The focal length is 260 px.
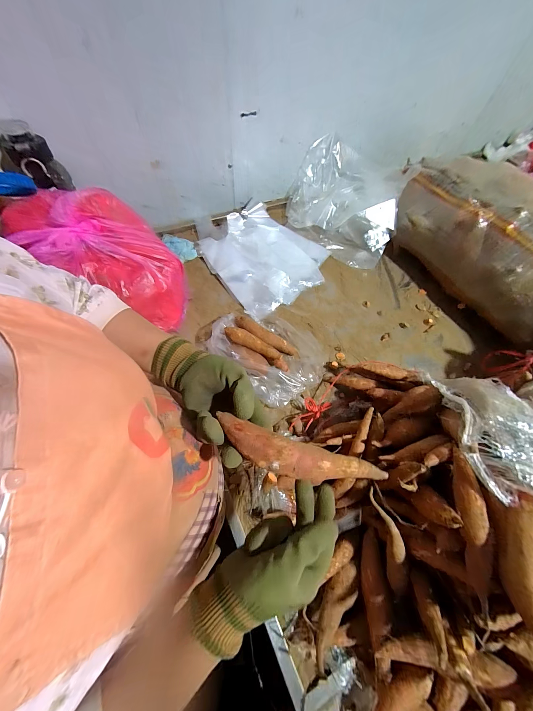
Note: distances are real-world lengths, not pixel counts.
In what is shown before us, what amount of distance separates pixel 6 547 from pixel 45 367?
3.98 inches

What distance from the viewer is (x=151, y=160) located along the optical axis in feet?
1.955

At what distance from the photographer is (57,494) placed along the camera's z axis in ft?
0.531

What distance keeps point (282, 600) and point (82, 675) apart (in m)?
0.147

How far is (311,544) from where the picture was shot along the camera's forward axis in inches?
9.48

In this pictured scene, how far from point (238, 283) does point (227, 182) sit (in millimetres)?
282

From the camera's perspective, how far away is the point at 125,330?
345 mm

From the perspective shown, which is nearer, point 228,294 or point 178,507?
point 178,507

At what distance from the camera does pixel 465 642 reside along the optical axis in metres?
0.277

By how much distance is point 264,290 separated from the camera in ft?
2.049

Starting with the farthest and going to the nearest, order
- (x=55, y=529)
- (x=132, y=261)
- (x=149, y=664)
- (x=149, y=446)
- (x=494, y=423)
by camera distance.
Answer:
(x=132, y=261) > (x=494, y=423) > (x=149, y=664) > (x=149, y=446) > (x=55, y=529)

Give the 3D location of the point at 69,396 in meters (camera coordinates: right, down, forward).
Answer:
(-0.137, 0.028, 0.179)

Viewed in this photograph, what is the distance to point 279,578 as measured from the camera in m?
0.231

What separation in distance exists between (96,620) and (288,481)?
1.030 feet

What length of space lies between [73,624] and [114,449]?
95 mm

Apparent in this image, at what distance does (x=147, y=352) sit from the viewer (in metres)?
0.343

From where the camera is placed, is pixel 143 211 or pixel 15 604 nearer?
pixel 15 604

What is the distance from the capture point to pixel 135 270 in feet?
1.581

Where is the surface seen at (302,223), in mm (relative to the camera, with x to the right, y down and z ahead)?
(102, -378, 738)

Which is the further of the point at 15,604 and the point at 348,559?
the point at 348,559

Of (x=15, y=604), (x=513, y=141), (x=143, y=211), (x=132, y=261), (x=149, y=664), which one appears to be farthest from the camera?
(x=513, y=141)

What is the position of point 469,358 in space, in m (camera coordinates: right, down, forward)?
(0.469, 0.007, 0.595)

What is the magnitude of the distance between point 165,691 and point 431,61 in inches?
52.02
